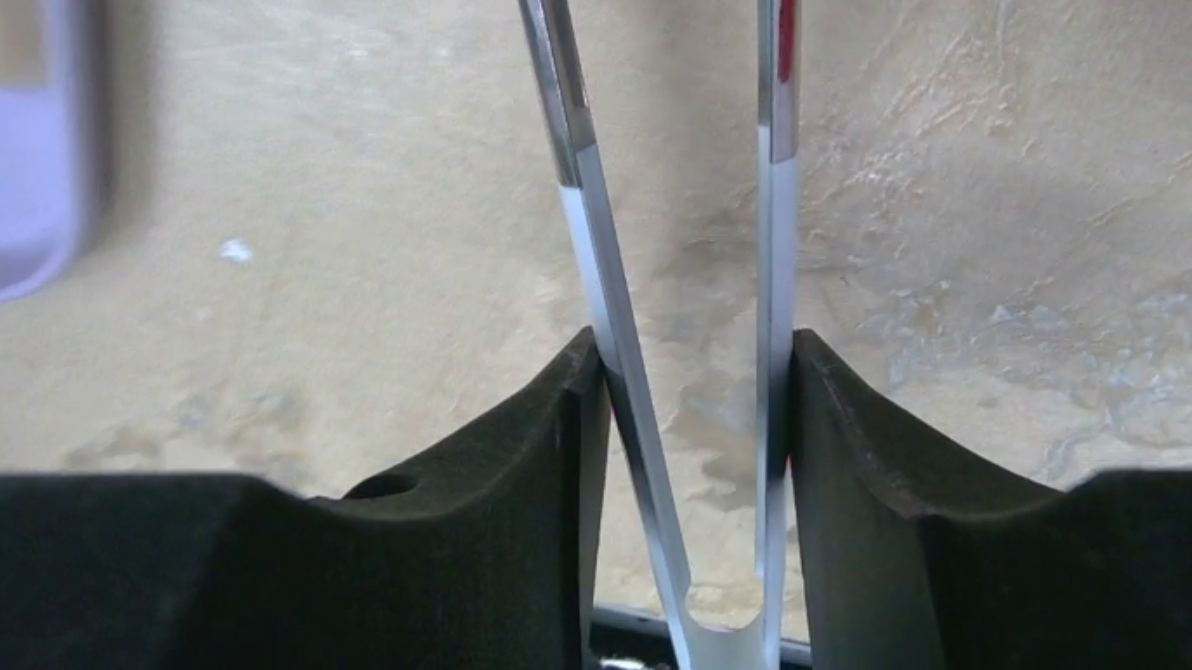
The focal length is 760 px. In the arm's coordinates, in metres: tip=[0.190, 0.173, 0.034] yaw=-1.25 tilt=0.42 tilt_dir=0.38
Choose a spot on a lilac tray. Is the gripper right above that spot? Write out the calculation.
Lilac tray: at (26, 26)
Spot straight below the gripper: (703, 277)
Error right in the picture ~ -0.123 m
Error up in the picture ~ 0.059 m
Picture right, in the arm's axes = (cos(yaw), sin(yaw)) = (cos(-1.25), sin(-1.25)) = (0.315, -0.949)
Picture up, in the arm's axes = (-sin(yaw), cos(yaw)) = (0.949, 0.315)
Move = error right * picture right + error up * picture up = -0.123 * (0.315, -0.949) + 0.059 * (0.949, 0.315) = (0.017, 0.135) m
Goal = tip + move = (0.190, 0.173) + (0.017, 0.135) = (0.207, 0.308) m
Distance to move = sqrt(0.017**2 + 0.135**2) = 0.136 m
Lined up (within 0.02 m)? 0.136 >= 0.02, so no
